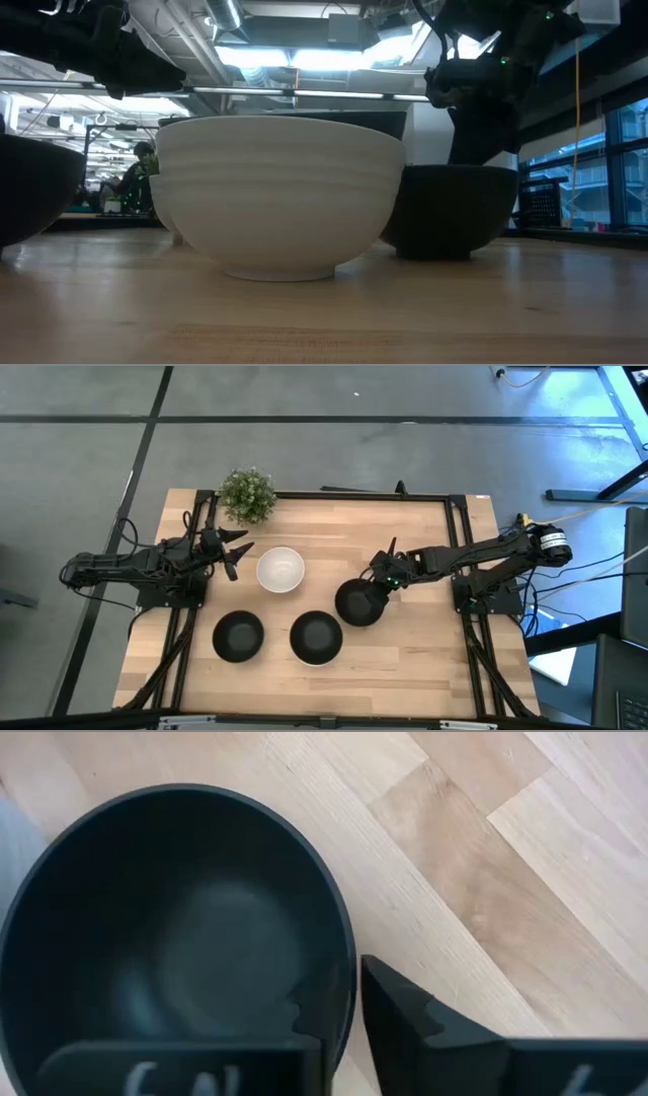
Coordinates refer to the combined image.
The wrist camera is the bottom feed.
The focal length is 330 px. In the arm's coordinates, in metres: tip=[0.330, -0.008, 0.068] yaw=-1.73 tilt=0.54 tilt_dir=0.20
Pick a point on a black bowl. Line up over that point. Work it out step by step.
Black bowl: at (173, 935)
Spot straight below the gripper: (369, 965)
Offset right in the picture: about -0.098 m
Offset up in the picture: about 0.015 m
Picture right, in the arm's axes = (cos(yaw), sin(yaw)) = (cos(-1.73), sin(-1.73)) = (-0.159, -0.987)
Picture up, in the arm's axes = (-sin(yaw), cos(yaw)) = (0.987, -0.159)
Move = offset right * picture right + offset up * picture up = -0.098 * (-0.159, -0.987) + 0.015 * (0.987, -0.159) = (0.030, 0.094) m
Goal = tip + move = (0.330, -0.008) + (0.030, 0.094) = (0.360, 0.086) m
Distance to move = sqrt(0.030^2 + 0.094^2) = 0.099 m
Lined up to begin with (within 0.02 m)? 0.099 >= 0.02, so no
